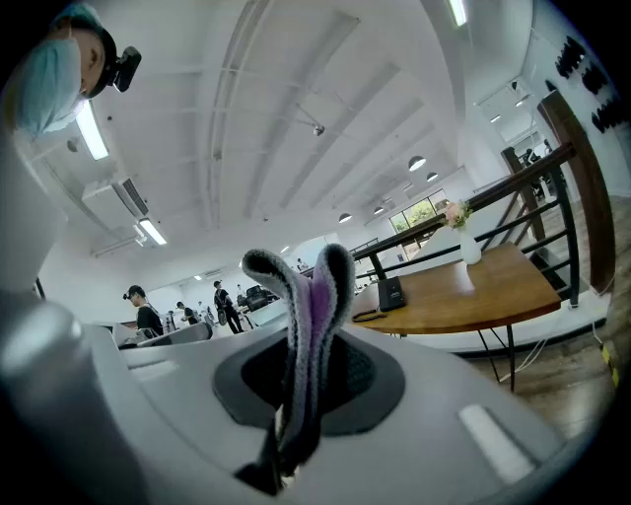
The point at (x=375, y=149) vs the point at (x=237, y=167), which is nearer the lens? Answer: The point at (x=237, y=167)
Tell me the distance from the camera to the point at (x=289, y=194). Roughly is fine. Write numbers in words. Answer: Five hundred fifty-seven centimetres
From this vantage point, how far off is the point at (x=202, y=245)? Roughly is fine. Write numbers in words. Answer: Five hundred seventeen centimetres
Roughly how far is the point at (x=237, y=167) from the point at (x=289, y=194) in the actual scene? Roughly is fine. Write numbers in words. Answer: Two hundred forty-five centimetres
distance from camera to the point at (x=414, y=317)? Roughly is fine. Write numbers in words. Answer: Fifty-eight centimetres
